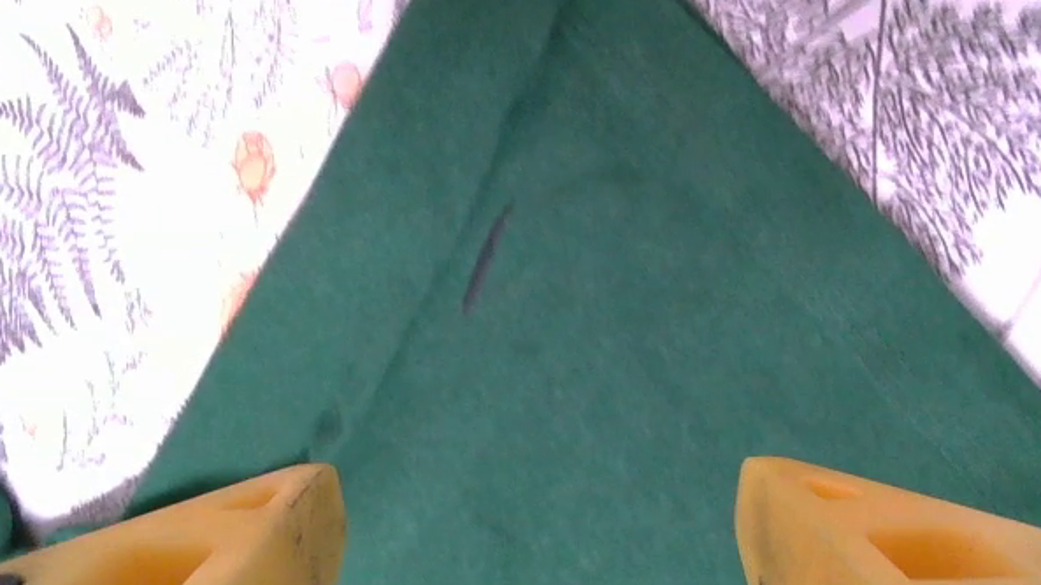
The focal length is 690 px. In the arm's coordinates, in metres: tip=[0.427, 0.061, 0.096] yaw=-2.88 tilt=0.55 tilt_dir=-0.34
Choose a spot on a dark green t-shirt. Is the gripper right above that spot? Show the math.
Dark green t-shirt: at (571, 280)
Going straight down, the gripper lands at: (677, 345)
Offset right in the image ≈ -0.028 m
Offset up in the image ≈ 0.013 m
Image right, in the arm's axes = (cos(yaw), sin(yaw)) = (cos(-2.88), sin(-2.88)) = (-0.966, -0.259)
Image up, in the arm's axes = (-sin(yaw), cos(yaw)) = (0.259, -0.966)
Move = offset right * image right + offset up * image up = -0.028 * (-0.966, -0.259) + 0.013 * (0.259, -0.966) = (0.030, -0.005) m
New position = tip + move = (0.427, 0.061) + (0.030, -0.005) = (0.457, 0.056) m
Distance to move = sqrt(0.030^2 + (-0.005)^2) = 0.030 m
Lined up (within 0.02 m)? 0.030 >= 0.02, so no
